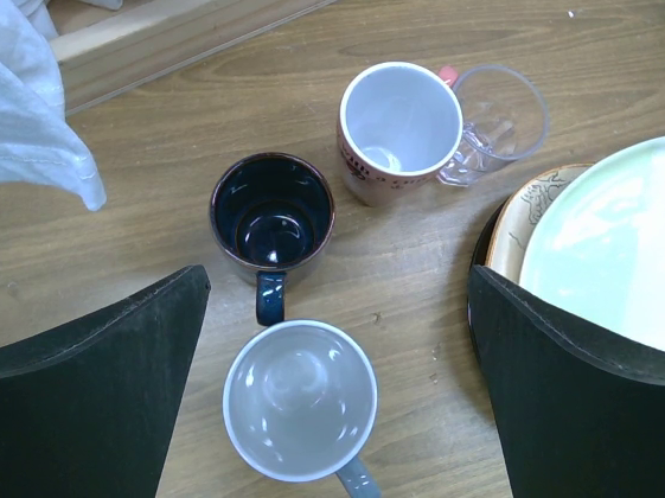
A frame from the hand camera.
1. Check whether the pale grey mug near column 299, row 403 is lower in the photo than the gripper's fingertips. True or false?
True
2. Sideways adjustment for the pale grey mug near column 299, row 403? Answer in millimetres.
28 mm left
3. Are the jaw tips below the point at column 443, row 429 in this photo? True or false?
False
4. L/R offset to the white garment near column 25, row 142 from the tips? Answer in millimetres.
90 mm left
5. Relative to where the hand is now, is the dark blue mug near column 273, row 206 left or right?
Left
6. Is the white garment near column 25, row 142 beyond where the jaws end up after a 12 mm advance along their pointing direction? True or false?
True
